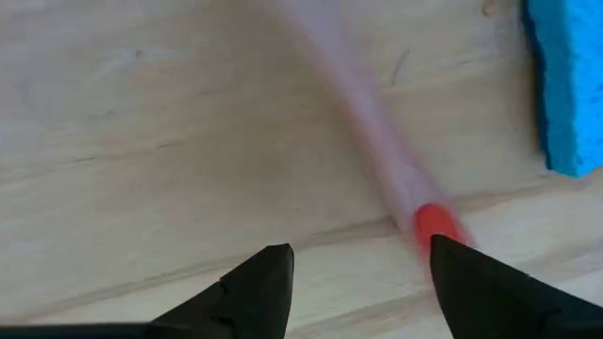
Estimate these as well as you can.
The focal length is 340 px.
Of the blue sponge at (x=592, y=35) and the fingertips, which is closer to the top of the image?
the blue sponge at (x=592, y=35)
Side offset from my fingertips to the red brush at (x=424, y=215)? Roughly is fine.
right 0.03 metres
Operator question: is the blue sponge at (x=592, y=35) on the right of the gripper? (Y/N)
Y
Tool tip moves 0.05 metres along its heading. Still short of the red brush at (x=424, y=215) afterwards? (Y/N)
N
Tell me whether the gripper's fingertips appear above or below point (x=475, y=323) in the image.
above
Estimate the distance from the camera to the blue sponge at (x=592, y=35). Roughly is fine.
0.10 metres
